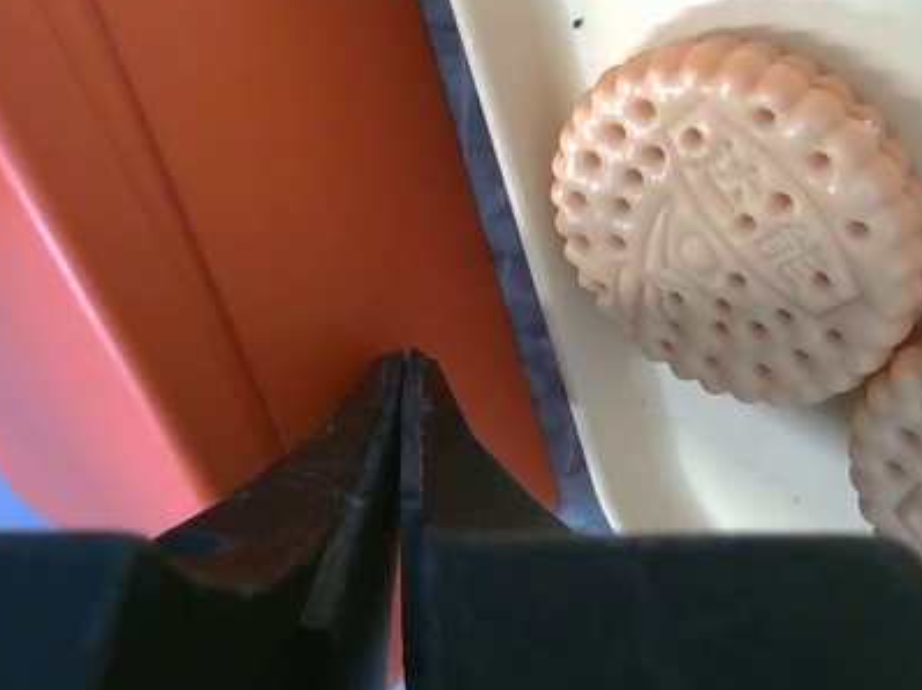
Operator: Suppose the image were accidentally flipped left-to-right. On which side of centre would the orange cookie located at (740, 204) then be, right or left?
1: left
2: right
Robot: 1
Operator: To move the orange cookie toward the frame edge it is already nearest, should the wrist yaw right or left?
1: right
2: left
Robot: 2
